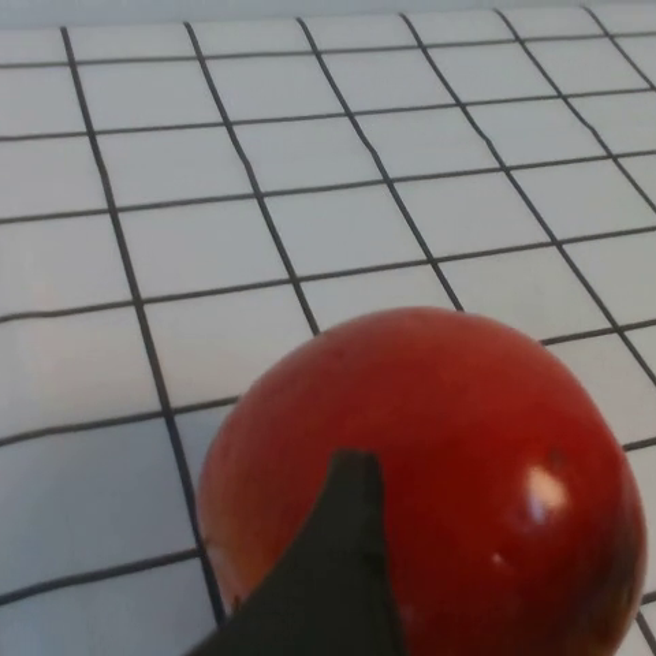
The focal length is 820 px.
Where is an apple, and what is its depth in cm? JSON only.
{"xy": [515, 525], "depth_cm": 11.8}
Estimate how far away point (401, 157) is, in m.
0.31
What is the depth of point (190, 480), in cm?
21.1
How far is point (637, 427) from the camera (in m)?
0.24
